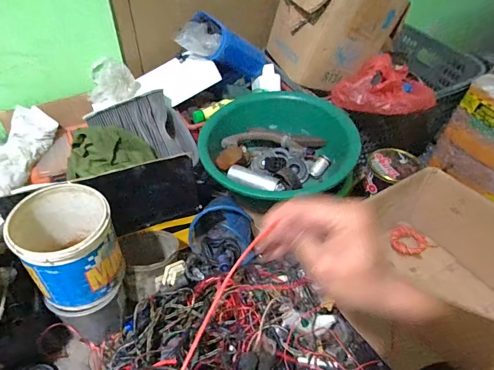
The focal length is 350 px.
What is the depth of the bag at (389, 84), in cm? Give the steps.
Edge pixels: (329, 96), (436, 96)
Physical span: about 26.5 cm
Span in pixels = 436 - 329 = 107 px
Distance = focal length * physical span / span in pixels = 350 * 26.5 / 107 = 86.7 cm
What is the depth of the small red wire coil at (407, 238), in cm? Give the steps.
Edge pixels: (389, 241), (429, 241)
Physical span: about 11.2 cm
Span in pixels = 429 - 389 = 40 px
Distance = focal length * physical span / span in pixels = 350 * 11.2 / 40 = 98.0 cm
